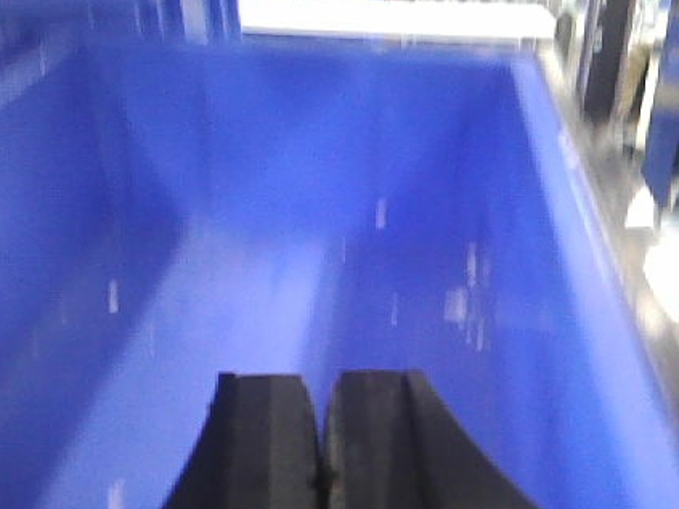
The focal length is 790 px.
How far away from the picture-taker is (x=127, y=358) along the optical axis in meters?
0.531

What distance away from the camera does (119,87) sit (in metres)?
0.612

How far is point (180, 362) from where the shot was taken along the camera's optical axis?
53.1cm

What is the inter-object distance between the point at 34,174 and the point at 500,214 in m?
0.317

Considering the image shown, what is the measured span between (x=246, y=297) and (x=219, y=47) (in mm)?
189

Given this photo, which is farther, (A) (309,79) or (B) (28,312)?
(A) (309,79)

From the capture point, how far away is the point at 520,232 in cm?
46.5

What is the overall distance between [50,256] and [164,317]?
92 mm

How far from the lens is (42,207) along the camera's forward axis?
549 millimetres

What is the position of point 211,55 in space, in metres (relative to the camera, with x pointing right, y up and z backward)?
(-0.097, 0.150, -0.593)

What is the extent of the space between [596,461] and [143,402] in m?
0.306

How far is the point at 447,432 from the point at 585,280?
24.0 centimetres

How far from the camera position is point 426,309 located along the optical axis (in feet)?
1.920

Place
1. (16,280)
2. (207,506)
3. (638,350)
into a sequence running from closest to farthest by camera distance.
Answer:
(207,506)
(638,350)
(16,280)

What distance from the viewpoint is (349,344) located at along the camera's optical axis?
551 millimetres

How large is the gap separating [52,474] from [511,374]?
26.9cm

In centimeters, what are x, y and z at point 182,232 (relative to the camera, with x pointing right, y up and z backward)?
(-13.2, 1.9, -66.6)

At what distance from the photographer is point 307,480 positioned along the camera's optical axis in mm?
91

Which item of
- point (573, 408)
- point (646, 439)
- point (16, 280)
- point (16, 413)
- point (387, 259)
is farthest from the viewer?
point (387, 259)

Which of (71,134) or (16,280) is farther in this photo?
(71,134)

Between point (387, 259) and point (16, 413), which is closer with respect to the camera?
point (16, 413)

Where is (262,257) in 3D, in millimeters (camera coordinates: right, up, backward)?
(-61, -3, -637)

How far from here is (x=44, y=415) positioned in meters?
0.485
